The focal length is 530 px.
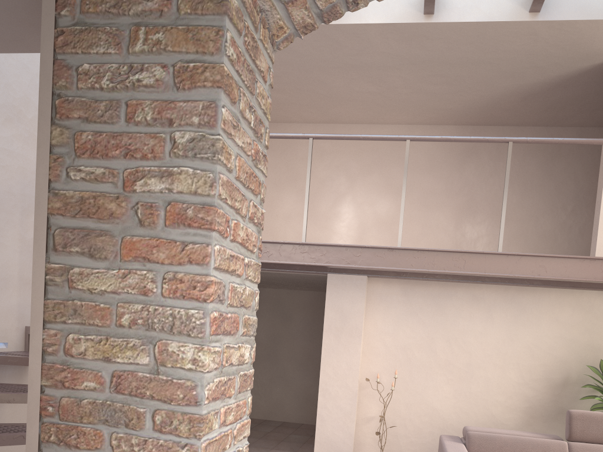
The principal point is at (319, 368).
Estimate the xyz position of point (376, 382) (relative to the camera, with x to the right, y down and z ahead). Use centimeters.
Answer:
(59, 15, 556)

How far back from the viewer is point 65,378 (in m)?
1.28

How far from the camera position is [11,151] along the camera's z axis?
3647mm

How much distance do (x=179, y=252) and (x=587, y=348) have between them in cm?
495

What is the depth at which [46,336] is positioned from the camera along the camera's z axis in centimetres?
128

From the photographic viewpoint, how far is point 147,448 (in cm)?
126

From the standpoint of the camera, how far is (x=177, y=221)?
1213mm

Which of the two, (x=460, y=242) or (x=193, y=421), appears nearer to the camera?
(x=193, y=421)

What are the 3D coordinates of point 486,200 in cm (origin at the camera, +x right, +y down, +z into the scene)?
(218, -221, 700)

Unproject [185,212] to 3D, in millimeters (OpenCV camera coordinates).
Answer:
(-304, -353, 1209)

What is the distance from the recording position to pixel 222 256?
4.14 feet

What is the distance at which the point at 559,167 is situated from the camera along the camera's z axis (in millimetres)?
6835

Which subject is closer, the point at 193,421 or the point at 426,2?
the point at 193,421

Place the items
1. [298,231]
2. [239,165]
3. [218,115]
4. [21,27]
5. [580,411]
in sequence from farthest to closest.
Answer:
1. [298,231]
2. [580,411]
3. [21,27]
4. [239,165]
5. [218,115]

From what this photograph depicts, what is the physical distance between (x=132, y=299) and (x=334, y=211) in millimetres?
6436

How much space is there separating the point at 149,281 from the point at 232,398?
0.39 metres

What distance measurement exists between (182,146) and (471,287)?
455 centimetres

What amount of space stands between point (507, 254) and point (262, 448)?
11.3ft

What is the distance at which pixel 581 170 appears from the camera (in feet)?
22.3

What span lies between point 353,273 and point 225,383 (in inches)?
170

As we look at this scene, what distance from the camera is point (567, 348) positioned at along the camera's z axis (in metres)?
5.23

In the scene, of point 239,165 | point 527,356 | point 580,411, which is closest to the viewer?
point 239,165

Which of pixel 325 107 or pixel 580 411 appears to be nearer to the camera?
pixel 580 411
